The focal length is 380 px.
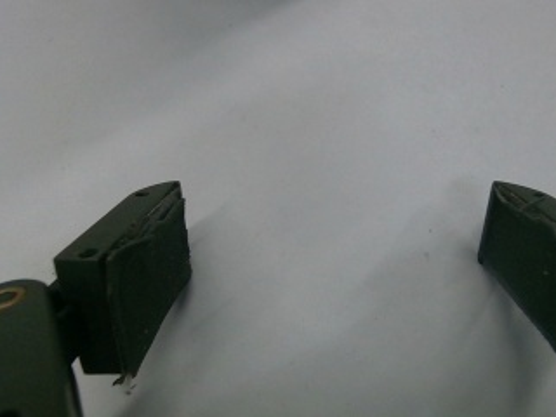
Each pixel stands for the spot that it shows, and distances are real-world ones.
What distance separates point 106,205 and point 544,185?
130 mm

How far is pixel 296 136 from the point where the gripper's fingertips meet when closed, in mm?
30

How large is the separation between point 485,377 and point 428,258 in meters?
0.03

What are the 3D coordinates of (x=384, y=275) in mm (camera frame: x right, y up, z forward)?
(29, -18, 98)

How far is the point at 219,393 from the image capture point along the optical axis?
89mm

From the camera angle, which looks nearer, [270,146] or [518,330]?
[518,330]

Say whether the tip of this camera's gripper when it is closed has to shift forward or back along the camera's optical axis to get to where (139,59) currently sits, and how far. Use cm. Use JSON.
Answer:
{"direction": "forward", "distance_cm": 2.8}

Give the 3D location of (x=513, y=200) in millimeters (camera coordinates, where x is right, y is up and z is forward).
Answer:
(49, 2, 74)

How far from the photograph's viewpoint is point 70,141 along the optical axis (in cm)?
12.5

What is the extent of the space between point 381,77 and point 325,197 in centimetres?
5.1

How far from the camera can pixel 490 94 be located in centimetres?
12.3

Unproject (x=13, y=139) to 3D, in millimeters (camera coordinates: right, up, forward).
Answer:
(-83, 22, 126)

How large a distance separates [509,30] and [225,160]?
118 millimetres

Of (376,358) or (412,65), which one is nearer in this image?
(376,358)

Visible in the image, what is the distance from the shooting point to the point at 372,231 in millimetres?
104

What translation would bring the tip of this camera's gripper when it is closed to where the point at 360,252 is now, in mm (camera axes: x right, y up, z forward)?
(3, -10, -9)

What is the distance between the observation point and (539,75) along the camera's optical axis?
125mm

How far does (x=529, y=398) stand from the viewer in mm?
83

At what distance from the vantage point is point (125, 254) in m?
0.07

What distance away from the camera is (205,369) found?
92 mm

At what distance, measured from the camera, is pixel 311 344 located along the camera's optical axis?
0.303 feet

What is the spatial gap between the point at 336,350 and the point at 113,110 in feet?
0.34

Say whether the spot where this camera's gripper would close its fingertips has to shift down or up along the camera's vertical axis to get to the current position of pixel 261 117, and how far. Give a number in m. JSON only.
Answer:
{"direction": "up", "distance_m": 0.032}

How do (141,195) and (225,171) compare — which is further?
(225,171)

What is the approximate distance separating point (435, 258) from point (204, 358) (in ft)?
0.21
